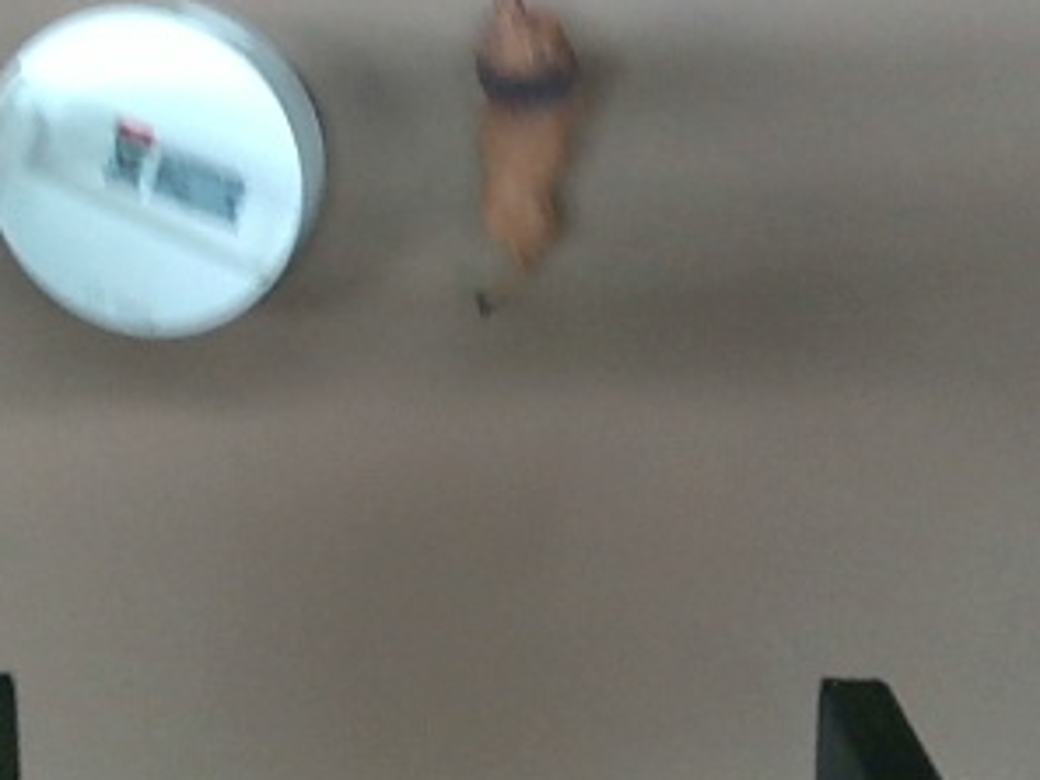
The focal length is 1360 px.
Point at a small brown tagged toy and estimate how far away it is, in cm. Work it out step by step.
Pixel: (523, 61)
Edges: (481, 153), (569, 153)
Span in the image = 569 - 481 = 88 px
Real span ≈ 2.9 cm
Distance from the camera = focal length · real span / span in the image = 1360 · 2.9 / 88 = 44.8 cm
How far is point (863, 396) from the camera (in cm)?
51.8
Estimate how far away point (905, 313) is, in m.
0.508
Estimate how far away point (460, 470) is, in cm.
53.9
